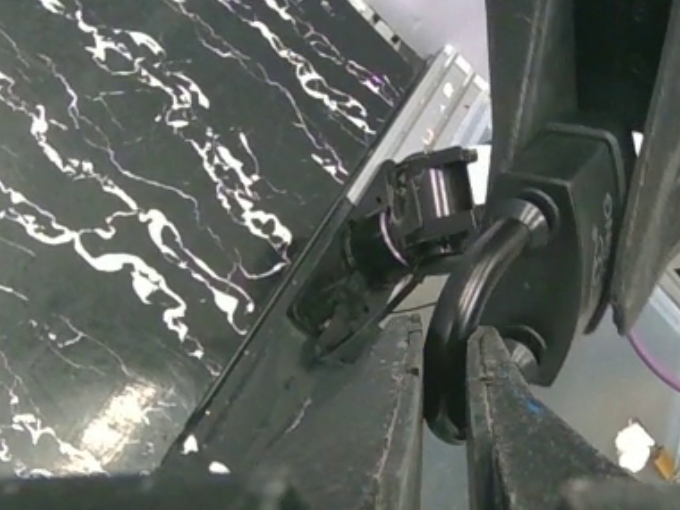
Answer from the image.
Which sits further from the lens, the spot at (45, 385) or the spot at (478, 42)?
=> the spot at (478, 42)
Which sits further from the lens, the spot at (353, 179) or the spot at (101, 240)?
=> the spot at (353, 179)
Which sits further from the lens, the spot at (120, 426) or the spot at (582, 283)?
=> the spot at (120, 426)
